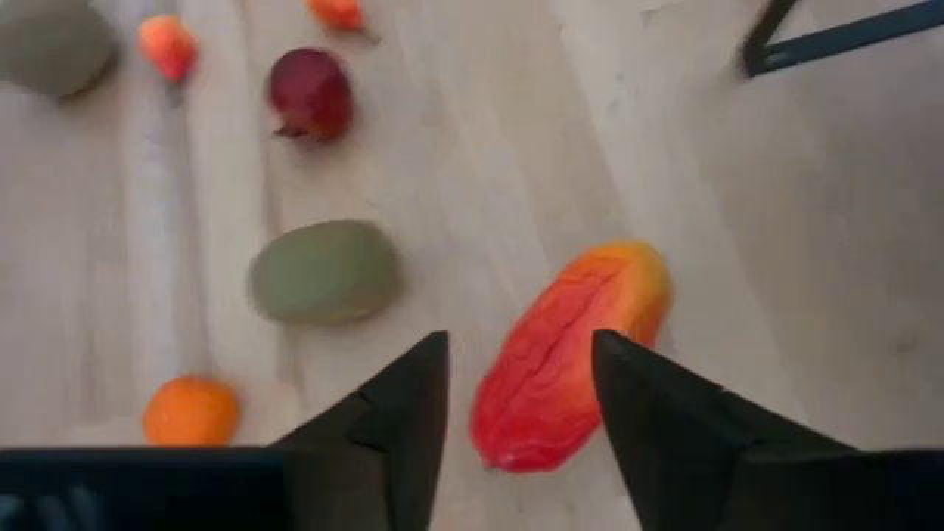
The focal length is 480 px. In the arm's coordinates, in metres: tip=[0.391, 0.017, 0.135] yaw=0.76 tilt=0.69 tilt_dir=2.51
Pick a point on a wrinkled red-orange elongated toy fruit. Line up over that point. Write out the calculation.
Wrinkled red-orange elongated toy fruit: pixel (536, 410)
Going straight down, the gripper lands at: (531, 378)
Offset right in the picture ≈ 0.001 m
Offset up in the picture ≈ -0.012 m
Picture right, in the arm's axes = (cos(yaw), sin(yaw)) = (cos(0.76), sin(0.76)) = (0.725, 0.689)
Picture up, in the arm's axes = (-sin(yaw), cos(yaw)) = (-0.689, 0.725)
Move = offset right * picture right + offset up * picture up = 0.001 * (0.725, 0.689) + (-0.012) * (-0.689, 0.725) = (0.009, -0.008) m
Target = tip + move = (0.391, 0.017) + (0.009, -0.008) = (0.400, 0.009) m
Length of the move = sqrt(0.009^2 + (-0.008)^2) = 0.012 m
Lined up to begin with (within 0.02 m)? 0.012 < 0.02, so yes
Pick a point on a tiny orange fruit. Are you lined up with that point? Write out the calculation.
Tiny orange fruit: pixel (192, 413)
Going straight down, the gripper lands at: (531, 378)
Offset right in the picture ≈ -0.161 m
Offset up in the picture ≈ -0.013 m
Picture right, in the arm's axes = (cos(yaw), sin(yaw)) = (cos(0.76), sin(0.76)) = (0.725, 0.689)
Picture up, in the arm's axes = (-sin(yaw), cos(yaw)) = (-0.689, 0.725)
Move = offset right * picture right + offset up * picture up = -0.161 * (0.725, 0.689) + (-0.013) * (-0.689, 0.725) = (-0.108, -0.120) m
Target = tip + move = (0.391, 0.017) + (-0.108, -0.120) = (0.283, -0.103) m
Length of the move = sqrt((-0.108)^2 + (-0.120)^2) = 0.161 m
Lined up (within 0.02 m)? 0.161 >= 0.02, so no
